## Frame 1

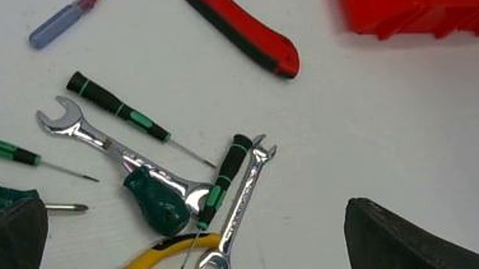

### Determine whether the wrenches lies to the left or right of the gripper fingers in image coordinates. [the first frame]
left

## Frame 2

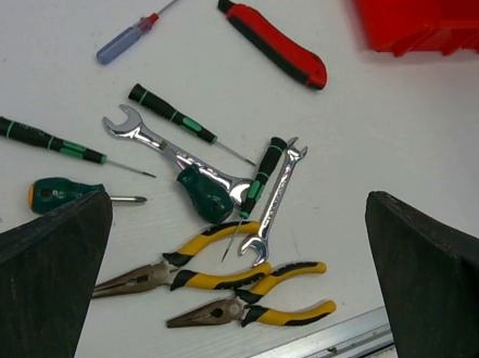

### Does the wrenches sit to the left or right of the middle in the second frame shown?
left

